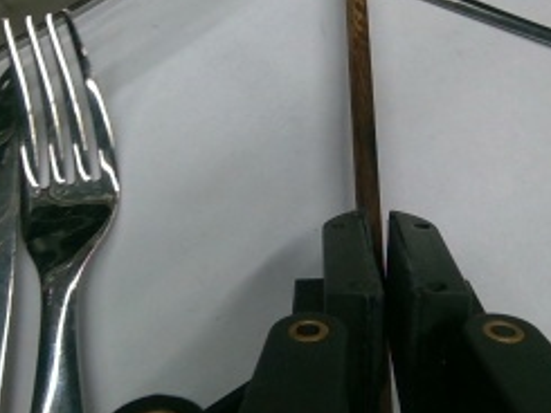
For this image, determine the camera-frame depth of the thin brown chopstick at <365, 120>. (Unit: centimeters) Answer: Roughly 13.1 centimeters.
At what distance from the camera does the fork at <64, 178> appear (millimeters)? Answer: It's 132 millimeters away.
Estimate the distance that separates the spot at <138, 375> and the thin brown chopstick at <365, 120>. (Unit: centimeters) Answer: roughly 8.4 centimeters
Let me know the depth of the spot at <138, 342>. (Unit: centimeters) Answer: 11.6 centimeters, roughly.
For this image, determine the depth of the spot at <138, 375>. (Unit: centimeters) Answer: Roughly 11.3 centimeters.
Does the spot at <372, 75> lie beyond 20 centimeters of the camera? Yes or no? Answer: no
